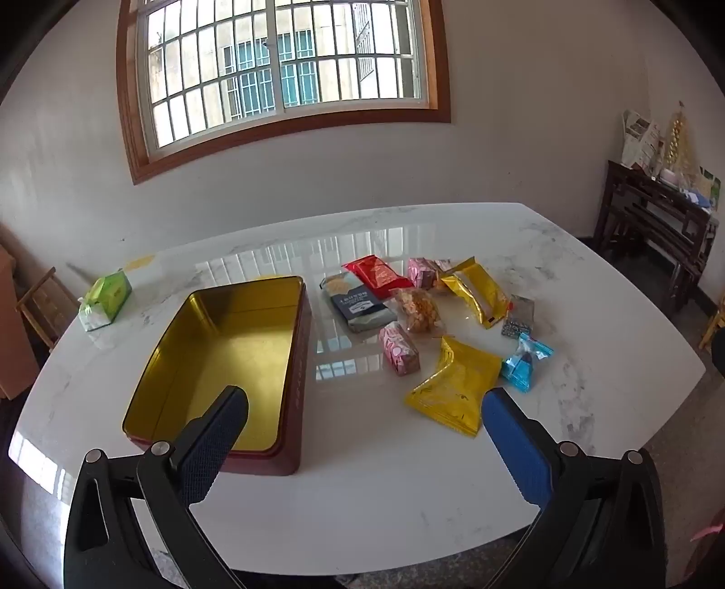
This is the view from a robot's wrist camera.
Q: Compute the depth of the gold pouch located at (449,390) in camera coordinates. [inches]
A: 9.6 inches
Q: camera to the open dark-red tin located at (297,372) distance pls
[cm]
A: 25.4 centimeters
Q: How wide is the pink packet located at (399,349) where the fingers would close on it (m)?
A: 0.031 meters
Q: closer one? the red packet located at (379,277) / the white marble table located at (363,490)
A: the white marble table
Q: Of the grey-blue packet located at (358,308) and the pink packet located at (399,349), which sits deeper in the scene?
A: the grey-blue packet
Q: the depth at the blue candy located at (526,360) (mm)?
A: 250 millimeters
